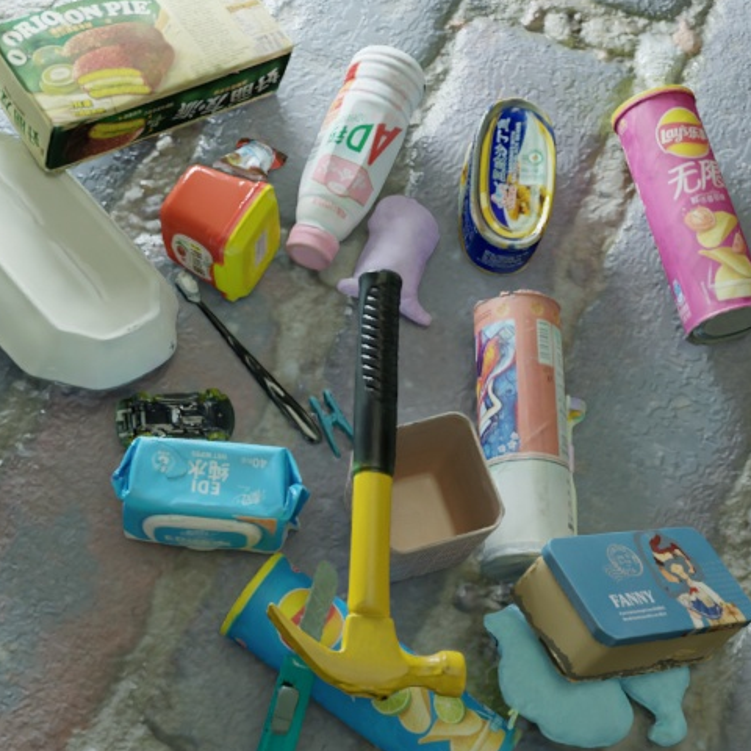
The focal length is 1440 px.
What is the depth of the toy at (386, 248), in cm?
116.9
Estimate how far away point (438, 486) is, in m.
0.996
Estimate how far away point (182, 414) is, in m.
1.078
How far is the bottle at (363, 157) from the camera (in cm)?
118.9
